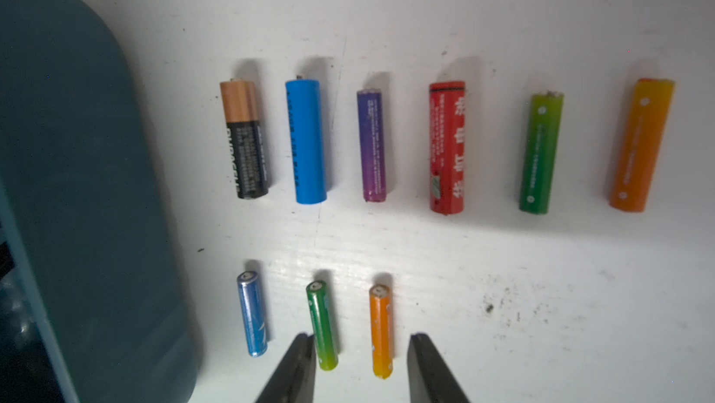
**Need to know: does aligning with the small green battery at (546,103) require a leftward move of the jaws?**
no

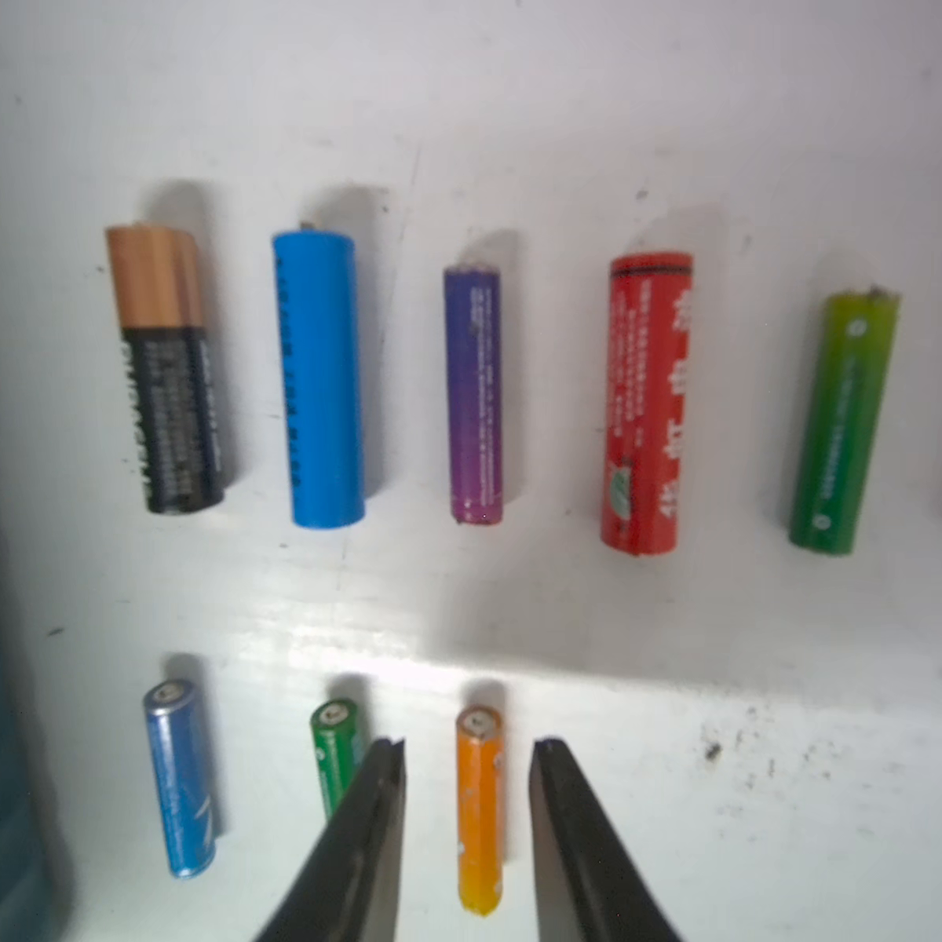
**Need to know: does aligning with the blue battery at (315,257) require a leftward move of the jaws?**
yes

